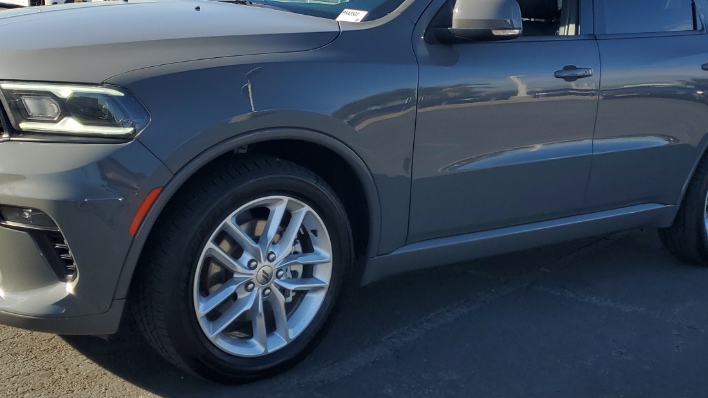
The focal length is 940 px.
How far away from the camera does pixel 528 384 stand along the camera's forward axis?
362 centimetres

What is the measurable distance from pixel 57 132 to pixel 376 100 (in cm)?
116

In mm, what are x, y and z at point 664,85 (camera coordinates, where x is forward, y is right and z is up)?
(4683, 1562, 573)

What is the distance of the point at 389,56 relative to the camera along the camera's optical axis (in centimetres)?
356

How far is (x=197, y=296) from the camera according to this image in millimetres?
3221

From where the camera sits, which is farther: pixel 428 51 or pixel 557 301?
pixel 557 301

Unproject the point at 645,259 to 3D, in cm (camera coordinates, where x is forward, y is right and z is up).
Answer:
(546, 170, -35)

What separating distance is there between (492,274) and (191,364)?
2.12m

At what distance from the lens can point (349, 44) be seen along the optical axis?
3.49m

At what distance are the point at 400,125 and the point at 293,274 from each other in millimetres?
698

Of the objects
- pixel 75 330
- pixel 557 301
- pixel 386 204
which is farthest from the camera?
pixel 557 301

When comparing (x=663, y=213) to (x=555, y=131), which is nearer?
(x=555, y=131)

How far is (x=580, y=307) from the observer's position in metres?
4.54

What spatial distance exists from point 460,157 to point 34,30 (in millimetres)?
1691

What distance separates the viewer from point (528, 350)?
156 inches

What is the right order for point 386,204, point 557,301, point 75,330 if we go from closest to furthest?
point 75,330, point 386,204, point 557,301

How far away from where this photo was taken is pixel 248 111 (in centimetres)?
316

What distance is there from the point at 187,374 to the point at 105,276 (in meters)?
0.61

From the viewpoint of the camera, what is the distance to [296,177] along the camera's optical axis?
332 centimetres

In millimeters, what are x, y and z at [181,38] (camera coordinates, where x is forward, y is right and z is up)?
(3209, -586, 549)

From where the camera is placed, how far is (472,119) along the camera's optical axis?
383 centimetres

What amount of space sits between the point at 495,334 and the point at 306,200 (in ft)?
3.97
